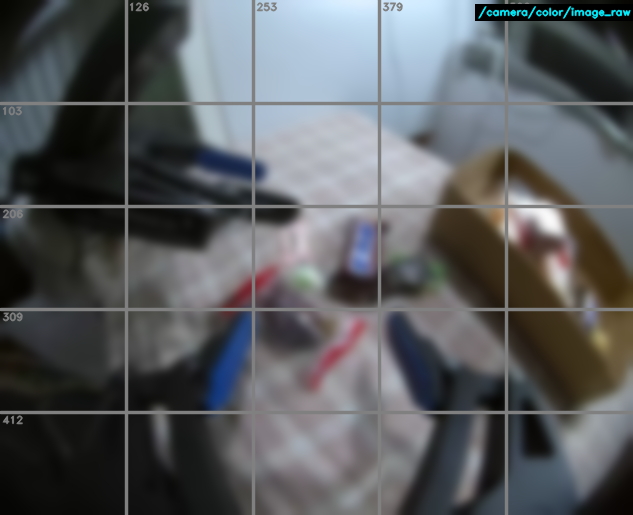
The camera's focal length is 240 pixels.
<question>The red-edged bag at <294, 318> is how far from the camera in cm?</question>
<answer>approx. 14.5 centimeters</answer>
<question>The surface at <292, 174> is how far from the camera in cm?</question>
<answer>approx. 27.8 centimeters</answer>
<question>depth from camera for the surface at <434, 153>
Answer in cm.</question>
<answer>approx. 70.3 centimeters</answer>
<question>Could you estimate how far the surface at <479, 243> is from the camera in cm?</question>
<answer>approx. 15.7 centimeters</answer>
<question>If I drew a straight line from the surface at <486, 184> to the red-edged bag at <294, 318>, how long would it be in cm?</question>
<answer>approx. 26.7 centimeters</answer>
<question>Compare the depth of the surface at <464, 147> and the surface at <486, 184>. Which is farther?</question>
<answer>the surface at <464, 147></answer>
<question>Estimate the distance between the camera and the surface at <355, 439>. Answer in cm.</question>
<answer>approx. 11.7 centimeters</answer>
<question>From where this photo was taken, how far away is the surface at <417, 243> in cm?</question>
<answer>approx. 21.0 centimeters</answer>
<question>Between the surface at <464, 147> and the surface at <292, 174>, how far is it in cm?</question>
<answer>approx. 60.9 centimeters</answer>
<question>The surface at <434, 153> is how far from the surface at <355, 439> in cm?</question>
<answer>approx. 81.8 centimeters</answer>
